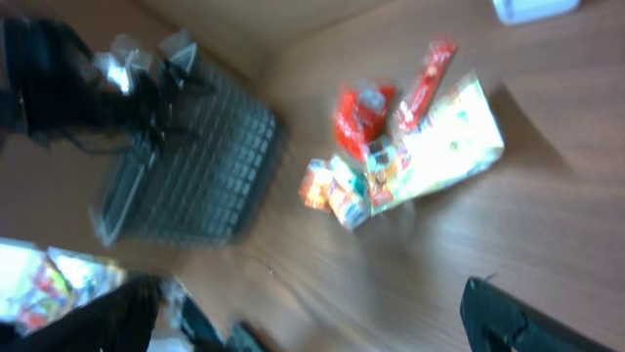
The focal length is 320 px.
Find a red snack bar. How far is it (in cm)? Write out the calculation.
Position in the image: (417, 99)
Edges: (402, 130), (446, 39)
Size in the image = √((446 - 402)² + (130 - 39)²) = 101 px
True size ≈ 17.1 cm
Depth = focal length · true size / size in the image = 320 · 17.1 / 101 = 54.2 cm
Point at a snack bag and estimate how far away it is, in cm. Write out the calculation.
Position in the image: (365, 101)
Edges: (337, 110), (384, 125)
Size in the image = √((384 - 337)² + (125 - 110)²) = 49 px
True size ≈ 8.4 cm
Depth = focal length · true size / size in the image = 320 · 8.4 / 49 = 54.9 cm
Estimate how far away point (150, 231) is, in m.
0.609
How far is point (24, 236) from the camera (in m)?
0.754
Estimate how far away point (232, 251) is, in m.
0.780
